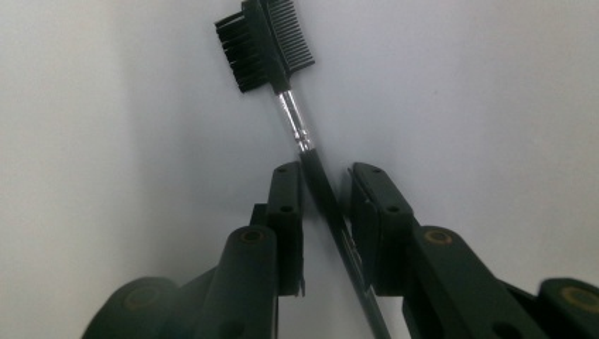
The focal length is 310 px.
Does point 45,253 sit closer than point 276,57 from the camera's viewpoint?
No

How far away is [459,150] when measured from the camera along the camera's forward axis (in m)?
0.104

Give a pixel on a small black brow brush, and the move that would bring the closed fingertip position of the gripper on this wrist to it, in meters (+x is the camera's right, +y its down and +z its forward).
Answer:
[283, 85], offset (-0.014, -0.033, -0.015)

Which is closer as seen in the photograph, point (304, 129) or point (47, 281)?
point (304, 129)

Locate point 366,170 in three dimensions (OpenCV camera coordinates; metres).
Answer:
(0.021, 0.000, 0.095)

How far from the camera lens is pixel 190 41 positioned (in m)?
0.099

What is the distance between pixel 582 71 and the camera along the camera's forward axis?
96 mm

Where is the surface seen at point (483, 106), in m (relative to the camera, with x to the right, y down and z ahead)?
(0.061, -0.020, 0.100)

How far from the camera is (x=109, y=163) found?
0.110m

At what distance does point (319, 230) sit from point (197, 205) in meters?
0.046

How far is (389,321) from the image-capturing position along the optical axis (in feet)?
0.397

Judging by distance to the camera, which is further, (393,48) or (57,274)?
(57,274)

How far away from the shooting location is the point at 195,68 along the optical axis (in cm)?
10.1

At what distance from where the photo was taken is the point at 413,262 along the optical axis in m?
0.065

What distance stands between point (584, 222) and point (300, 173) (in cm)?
10.2

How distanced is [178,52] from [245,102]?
0.087 feet

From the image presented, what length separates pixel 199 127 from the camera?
105 mm

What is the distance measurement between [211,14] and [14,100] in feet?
0.247
